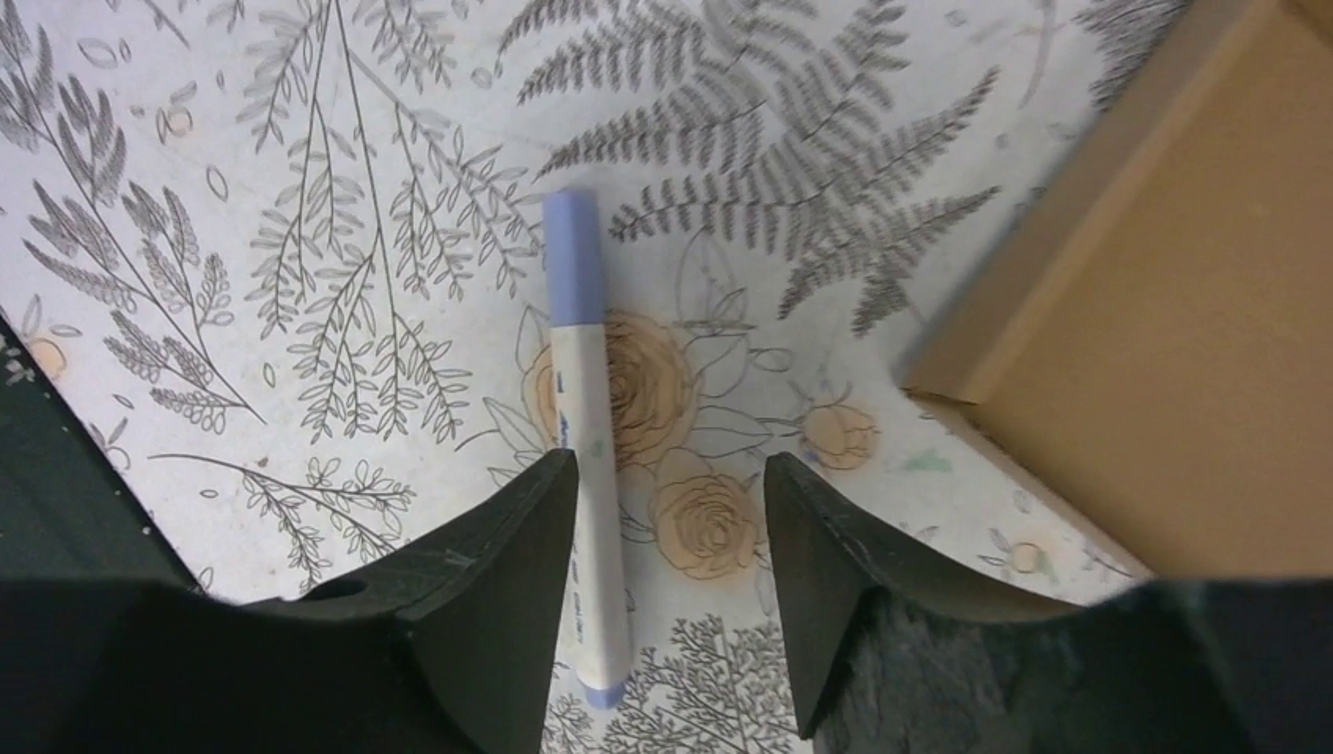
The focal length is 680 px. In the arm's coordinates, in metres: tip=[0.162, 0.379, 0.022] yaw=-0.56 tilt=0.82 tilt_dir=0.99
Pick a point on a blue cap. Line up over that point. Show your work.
Blue cap: at (576, 283)
Where the gripper would land: (669, 455)
Offset right in the picture ≈ -0.021 m
Offset up in the picture ≈ 0.041 m
Picture right, in the arm's axes = (cos(yaw), sin(yaw)) = (cos(-0.56), sin(-0.56)) = (0.847, -0.531)
Picture up, in the arm's axes = (-sin(yaw), cos(yaw)) = (0.531, 0.847)
Move = offset right × picture right + offset up × picture up = -0.021 × (0.847, -0.531) + 0.041 × (0.531, 0.847) = (0.004, 0.046) m
New position = tip + move = (0.162, 0.379) + (0.004, 0.046) = (0.166, 0.425) m
Distance to move = √(0.004² + 0.046²) = 0.046 m
Already lined up (within 0.02 m)? 0.046 ≥ 0.02, so no
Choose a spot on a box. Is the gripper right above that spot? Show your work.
Box: at (1126, 362)
Where the gripper would land: (669, 455)
Offset right in the picture ≈ 0.112 m
Offset up in the picture ≈ 0.022 m
Picture right, in the arm's axes = (cos(yaw), sin(yaw)) = (cos(-0.56), sin(-0.56)) = (0.847, -0.531)
Picture up, in the arm's axes = (-sin(yaw), cos(yaw)) = (0.531, 0.847)
Move = offset right × picture right + offset up × picture up = 0.112 × (0.847, -0.531) + 0.022 × (0.531, 0.847) = (0.107, -0.041) m
New position = tip + move = (0.162, 0.379) + (0.107, -0.041) = (0.269, 0.338) m
Distance to move = √(0.107² + (-0.041)²) = 0.115 m
Lined up (within 0.02 m)? 0.115 ≥ 0.02, so no
